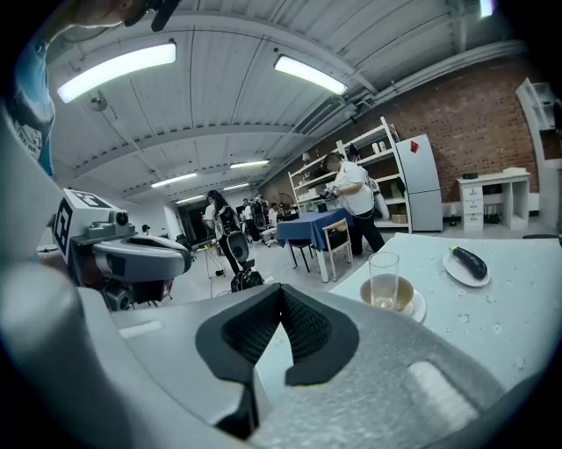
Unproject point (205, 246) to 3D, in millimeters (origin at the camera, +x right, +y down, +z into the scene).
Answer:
(-1440, 551, 2324)

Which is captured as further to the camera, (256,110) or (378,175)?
(378,175)

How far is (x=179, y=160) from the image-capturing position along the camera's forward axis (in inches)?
104.10

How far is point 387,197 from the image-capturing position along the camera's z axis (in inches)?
89.28

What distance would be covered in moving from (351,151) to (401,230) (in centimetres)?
175.5

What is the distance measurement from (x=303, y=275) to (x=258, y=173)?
181.79 inches

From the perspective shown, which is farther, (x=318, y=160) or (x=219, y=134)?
(x=318, y=160)

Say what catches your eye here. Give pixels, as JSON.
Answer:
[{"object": "white saucer", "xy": [417, 310]}, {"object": "clear glass", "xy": [384, 280]}]

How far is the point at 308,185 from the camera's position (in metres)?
3.849

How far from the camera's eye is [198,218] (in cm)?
486.2

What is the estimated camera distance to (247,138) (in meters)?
2.904

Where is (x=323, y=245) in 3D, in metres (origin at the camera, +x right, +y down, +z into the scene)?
(0.445, 0.280, 1.328)

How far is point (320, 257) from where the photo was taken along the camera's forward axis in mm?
1430

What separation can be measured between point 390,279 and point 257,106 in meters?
2.803

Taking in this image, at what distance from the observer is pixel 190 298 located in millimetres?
1807

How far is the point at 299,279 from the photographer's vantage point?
173.7 cm

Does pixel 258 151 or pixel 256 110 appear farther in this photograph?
pixel 258 151

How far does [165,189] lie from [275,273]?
4758mm
